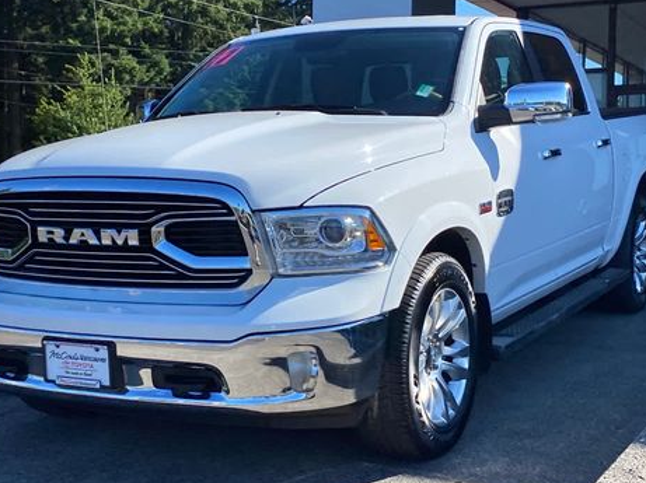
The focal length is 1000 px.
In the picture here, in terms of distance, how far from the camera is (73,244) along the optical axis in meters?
3.97

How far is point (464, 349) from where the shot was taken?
4.51 metres

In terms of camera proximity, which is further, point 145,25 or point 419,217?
point 145,25

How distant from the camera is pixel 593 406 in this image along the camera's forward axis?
5226 mm

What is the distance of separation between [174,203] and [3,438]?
1.93 meters

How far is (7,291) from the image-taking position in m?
4.14

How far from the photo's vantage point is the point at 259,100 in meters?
5.28

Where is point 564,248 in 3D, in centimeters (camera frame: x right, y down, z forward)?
(141, 4, 583)

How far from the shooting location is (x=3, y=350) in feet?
13.2

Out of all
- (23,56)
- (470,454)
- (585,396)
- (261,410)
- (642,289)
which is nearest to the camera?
(261,410)

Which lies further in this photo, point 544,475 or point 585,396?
point 585,396

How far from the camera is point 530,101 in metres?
4.82

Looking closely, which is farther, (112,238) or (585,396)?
(585,396)

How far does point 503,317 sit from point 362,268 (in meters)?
1.60

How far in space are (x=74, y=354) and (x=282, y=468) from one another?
110 centimetres

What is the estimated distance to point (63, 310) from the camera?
3.89 meters

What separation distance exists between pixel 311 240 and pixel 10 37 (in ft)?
131

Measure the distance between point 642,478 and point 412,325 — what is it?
1.02 meters

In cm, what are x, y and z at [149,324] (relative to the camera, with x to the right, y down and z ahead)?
(-65, 31, 371)

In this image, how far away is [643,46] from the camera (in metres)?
13.3

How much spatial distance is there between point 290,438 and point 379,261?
4.36ft

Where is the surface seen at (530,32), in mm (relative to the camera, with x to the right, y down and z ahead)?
(1248, -1256, 6030)

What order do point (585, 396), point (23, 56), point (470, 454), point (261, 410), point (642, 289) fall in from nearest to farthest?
point (261, 410) → point (470, 454) → point (585, 396) → point (642, 289) → point (23, 56)
